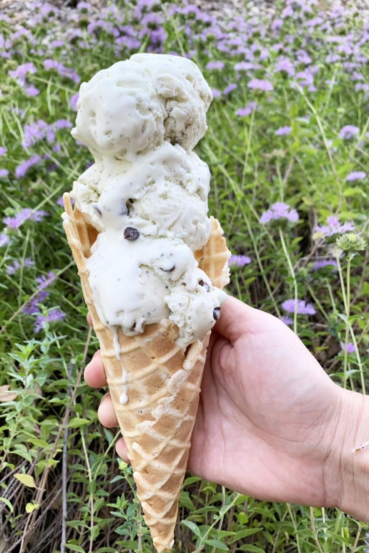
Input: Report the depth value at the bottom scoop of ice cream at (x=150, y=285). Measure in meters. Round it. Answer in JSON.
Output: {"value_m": 0.26}
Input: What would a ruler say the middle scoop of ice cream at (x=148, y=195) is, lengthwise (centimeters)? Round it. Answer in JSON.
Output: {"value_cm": 6}
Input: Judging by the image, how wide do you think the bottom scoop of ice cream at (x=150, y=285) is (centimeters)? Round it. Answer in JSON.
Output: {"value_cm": 6}
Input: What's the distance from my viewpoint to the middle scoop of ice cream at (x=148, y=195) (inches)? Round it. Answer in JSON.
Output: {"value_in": 10}
